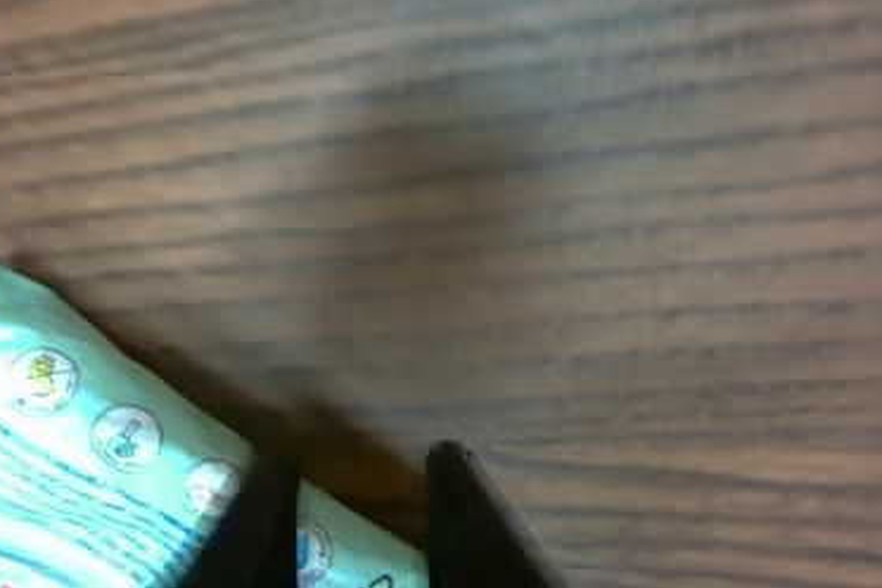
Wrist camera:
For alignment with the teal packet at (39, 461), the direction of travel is left.
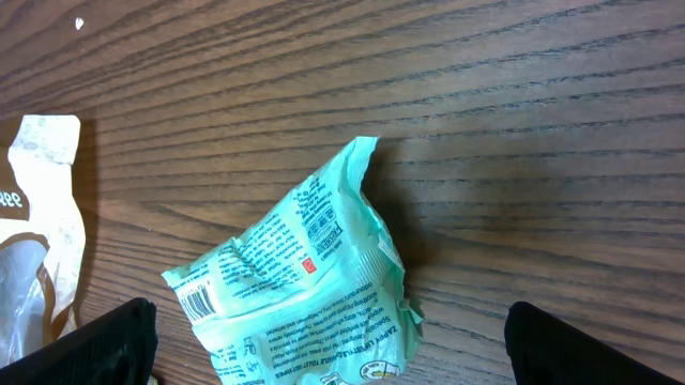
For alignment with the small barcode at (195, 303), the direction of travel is left.
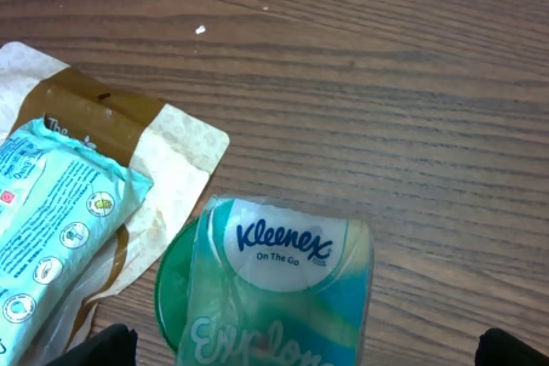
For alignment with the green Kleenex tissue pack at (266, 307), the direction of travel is left.
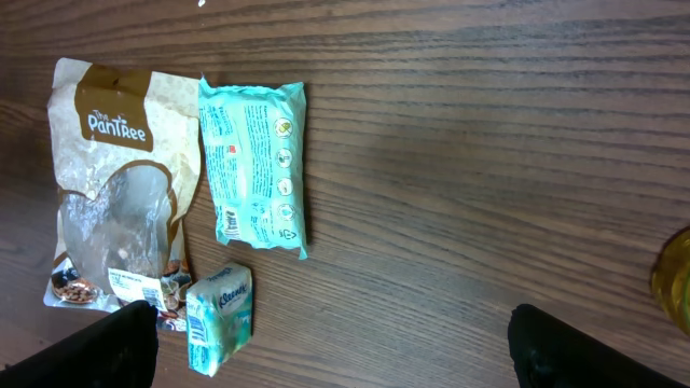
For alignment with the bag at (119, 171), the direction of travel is left.
